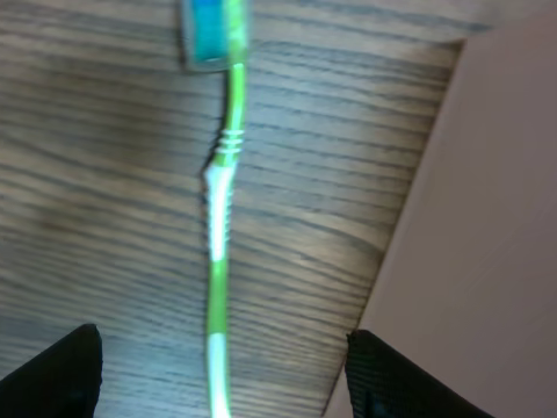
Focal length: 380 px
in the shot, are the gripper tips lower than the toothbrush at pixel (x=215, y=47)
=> Yes.
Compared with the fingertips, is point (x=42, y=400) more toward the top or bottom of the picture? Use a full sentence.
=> Point (x=42, y=400) is nearer the bottom of the picture than the fingertips.
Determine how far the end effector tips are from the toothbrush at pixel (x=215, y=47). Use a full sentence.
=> Measured at the fingertips, my distance to the toothbrush at pixel (x=215, y=47) is 10.5 centimetres.
